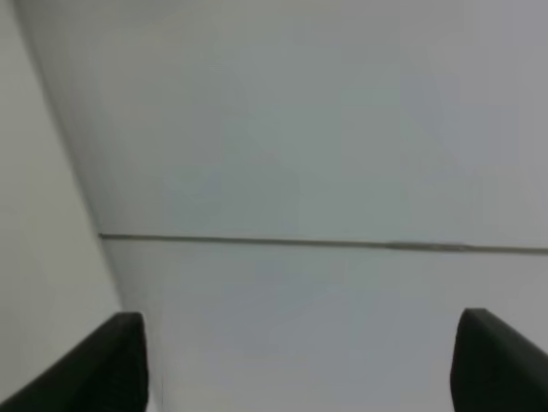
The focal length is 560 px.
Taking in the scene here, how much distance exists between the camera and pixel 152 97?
39.9 cm

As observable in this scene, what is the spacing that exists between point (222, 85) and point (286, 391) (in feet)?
0.922

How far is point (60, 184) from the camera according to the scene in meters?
0.367

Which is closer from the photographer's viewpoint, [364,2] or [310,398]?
[364,2]

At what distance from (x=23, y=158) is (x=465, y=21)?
26.9 centimetres

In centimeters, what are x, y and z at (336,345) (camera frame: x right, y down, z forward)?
(5.2, 11.6, 46.8)

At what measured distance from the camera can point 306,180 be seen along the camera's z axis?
1.332 ft

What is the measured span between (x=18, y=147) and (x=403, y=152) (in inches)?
9.37

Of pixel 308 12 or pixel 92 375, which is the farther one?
pixel 308 12

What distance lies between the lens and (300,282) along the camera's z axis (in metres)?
0.448

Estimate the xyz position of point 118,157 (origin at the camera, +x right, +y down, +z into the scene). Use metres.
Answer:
(-0.115, -0.035, 0.423)

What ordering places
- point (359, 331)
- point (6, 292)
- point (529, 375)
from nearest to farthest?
point (529, 375) < point (6, 292) < point (359, 331)

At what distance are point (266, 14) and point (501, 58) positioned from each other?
0.145 meters

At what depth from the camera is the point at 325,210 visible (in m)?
0.414

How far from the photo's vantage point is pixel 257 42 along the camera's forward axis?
1.195 ft

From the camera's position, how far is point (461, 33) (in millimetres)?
337

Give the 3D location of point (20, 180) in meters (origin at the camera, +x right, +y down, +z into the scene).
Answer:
(-0.145, -0.015, 0.328)

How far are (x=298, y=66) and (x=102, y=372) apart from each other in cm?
29.9

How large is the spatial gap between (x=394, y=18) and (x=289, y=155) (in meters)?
0.114

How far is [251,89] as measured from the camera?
381 mm

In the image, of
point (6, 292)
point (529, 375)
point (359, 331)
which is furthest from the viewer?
point (359, 331)

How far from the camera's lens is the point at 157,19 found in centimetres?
37.1

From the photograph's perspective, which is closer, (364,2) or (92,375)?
(92,375)
